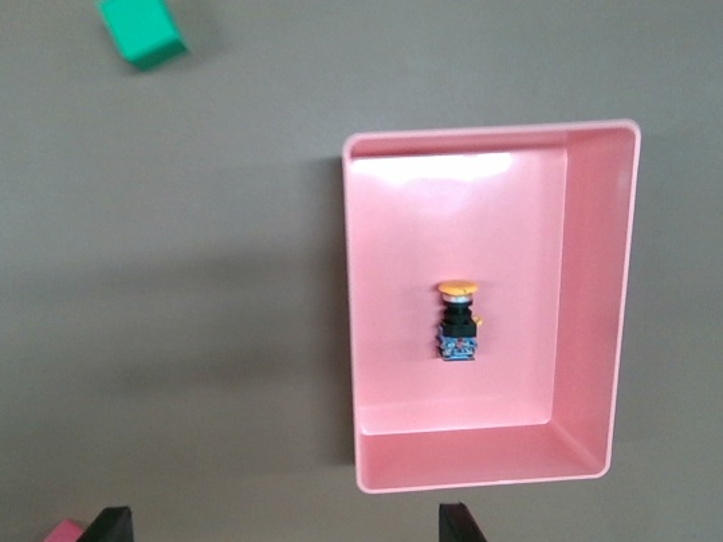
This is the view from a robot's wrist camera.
which way to nudge the arm for the green cube near <144, 27>, left or right -> left
What's the remaining forward stroke to the green cube near <144, 27>? -> 30.6 centimeters
How far above or below the gripper's pointing line is the green cube near <144, 27> in the wrist camera image? -> up 27.7 centimeters
